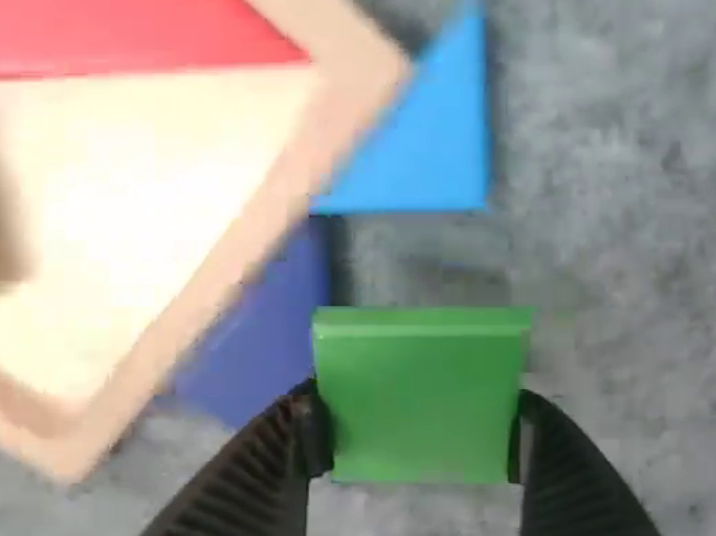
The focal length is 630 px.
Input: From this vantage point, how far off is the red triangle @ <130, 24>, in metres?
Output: 0.097 metres
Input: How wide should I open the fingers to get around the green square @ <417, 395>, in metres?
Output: 0.036 metres
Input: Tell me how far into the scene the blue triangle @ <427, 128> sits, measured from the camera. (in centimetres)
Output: 10.6 centimetres
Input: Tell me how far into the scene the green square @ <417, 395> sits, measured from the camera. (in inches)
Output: 4.5 inches
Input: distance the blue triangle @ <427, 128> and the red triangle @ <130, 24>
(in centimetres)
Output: 4.8 centimetres
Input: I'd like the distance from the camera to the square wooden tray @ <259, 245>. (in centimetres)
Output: 11.4 centimetres
